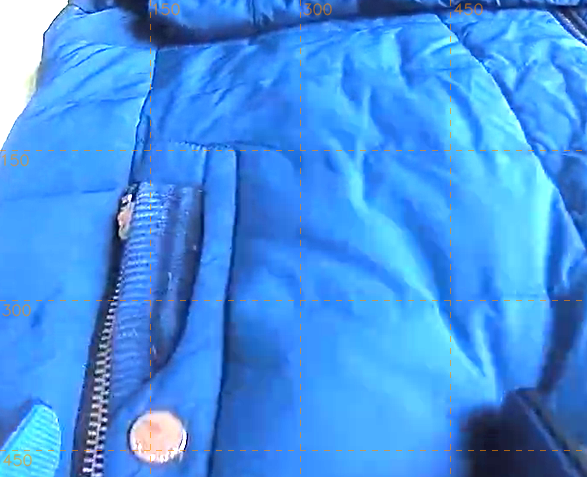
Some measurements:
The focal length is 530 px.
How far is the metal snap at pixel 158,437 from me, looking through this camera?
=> Estimated at 10.8 cm.
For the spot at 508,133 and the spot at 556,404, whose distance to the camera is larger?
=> The spot at 508,133 is further away.
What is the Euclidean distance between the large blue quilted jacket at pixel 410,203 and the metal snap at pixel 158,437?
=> Close to 8.9 cm.
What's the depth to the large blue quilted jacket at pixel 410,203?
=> Depth: 14.4 cm.
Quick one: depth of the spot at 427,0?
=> It's about 22.7 cm away.
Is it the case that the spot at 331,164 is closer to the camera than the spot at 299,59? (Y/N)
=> Y
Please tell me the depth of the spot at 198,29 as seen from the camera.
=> About 23.0 cm.
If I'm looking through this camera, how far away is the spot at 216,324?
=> I'd say 12.7 cm.
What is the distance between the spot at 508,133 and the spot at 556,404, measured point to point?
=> Somewhere around 9.0 cm.
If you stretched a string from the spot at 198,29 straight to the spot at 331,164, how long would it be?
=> About 11.7 cm apart.
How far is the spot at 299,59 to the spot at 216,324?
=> Around 12.1 cm.
